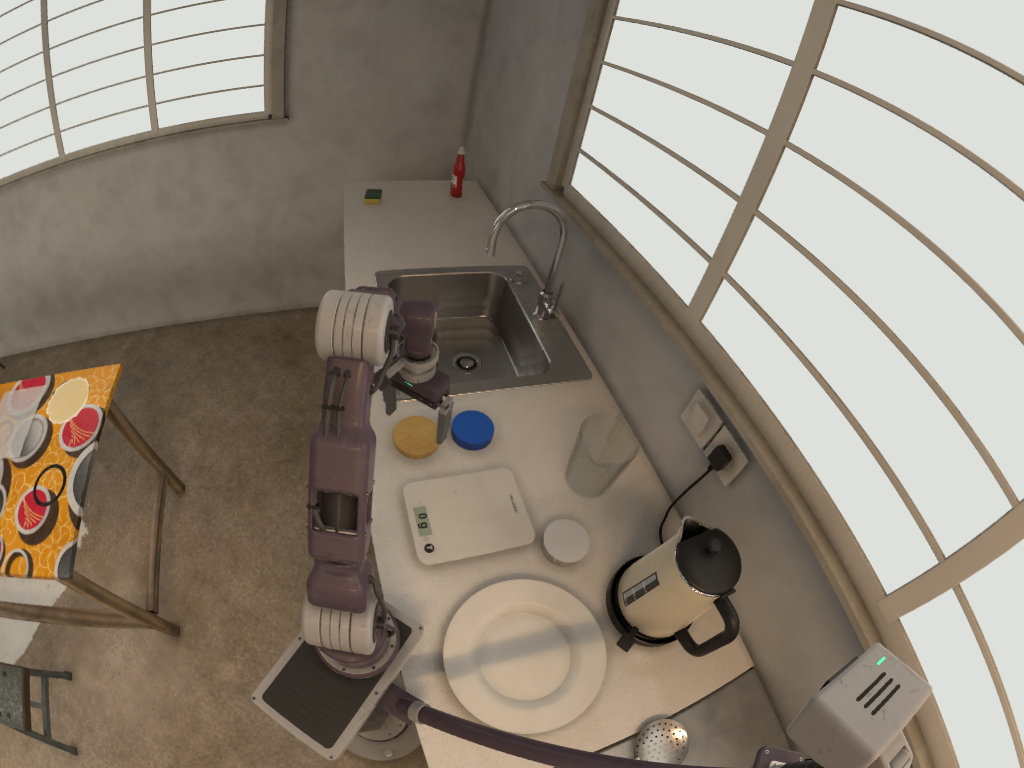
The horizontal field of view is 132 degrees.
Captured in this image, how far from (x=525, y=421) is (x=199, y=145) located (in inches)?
81.11

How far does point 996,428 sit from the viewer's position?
276mm

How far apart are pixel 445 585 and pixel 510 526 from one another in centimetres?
16.3

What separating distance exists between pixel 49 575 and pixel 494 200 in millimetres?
2006

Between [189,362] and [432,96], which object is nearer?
[432,96]

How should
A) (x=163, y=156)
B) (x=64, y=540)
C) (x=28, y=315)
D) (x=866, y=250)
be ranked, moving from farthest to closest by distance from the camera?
(x=28, y=315) > (x=163, y=156) > (x=64, y=540) > (x=866, y=250)

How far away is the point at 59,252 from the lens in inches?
58.99

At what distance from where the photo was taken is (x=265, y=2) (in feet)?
3.900

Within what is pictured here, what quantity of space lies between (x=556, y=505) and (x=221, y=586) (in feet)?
4.581

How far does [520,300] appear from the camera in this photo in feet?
4.298

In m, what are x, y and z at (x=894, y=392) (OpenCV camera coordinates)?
(0.483, 0.011, 0.414)

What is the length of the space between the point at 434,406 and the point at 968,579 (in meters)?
0.848

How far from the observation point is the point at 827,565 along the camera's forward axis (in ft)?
1.580

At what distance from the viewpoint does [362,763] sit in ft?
3.352

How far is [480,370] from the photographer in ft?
4.335

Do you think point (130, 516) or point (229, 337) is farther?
point (229, 337)

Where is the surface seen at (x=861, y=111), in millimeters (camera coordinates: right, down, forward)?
(456, -356, 372)

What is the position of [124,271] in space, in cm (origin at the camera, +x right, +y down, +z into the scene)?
(-222.3, -64.5, 179.9)

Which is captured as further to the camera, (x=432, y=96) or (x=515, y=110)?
(x=432, y=96)

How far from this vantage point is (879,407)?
43.7 centimetres

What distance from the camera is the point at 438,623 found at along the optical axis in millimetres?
653

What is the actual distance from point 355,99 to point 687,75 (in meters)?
1.695

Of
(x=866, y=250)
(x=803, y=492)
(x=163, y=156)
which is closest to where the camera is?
(x=866, y=250)
